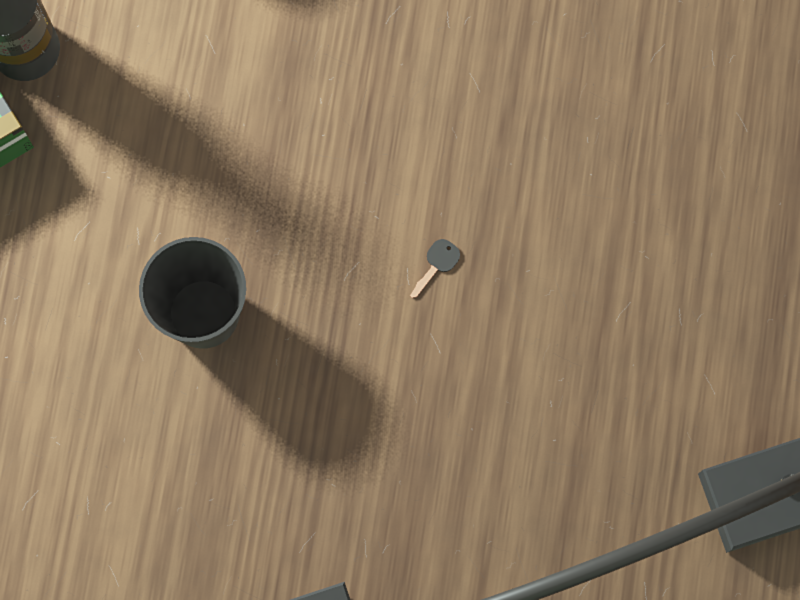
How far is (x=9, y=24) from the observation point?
1.640m

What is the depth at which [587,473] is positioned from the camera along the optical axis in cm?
169.7

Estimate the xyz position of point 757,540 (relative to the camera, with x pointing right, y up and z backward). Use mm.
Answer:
(290, -195, -1656)

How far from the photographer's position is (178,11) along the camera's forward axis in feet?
5.853

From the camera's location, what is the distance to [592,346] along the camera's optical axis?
1.720 m

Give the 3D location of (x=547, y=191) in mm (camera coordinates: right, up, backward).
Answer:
(126, 93, -1749)

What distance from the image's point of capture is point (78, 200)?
68.81 inches

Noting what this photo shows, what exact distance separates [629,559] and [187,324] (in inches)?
19.72

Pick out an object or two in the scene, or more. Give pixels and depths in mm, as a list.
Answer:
- key (438, 262): 1732 mm

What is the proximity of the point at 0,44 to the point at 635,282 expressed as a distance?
0.565m

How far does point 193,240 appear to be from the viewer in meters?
1.642

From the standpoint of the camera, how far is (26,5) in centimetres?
163.8

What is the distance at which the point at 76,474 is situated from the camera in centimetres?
169.7

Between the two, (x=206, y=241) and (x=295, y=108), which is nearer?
(x=206, y=241)

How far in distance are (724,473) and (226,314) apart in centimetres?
43.4
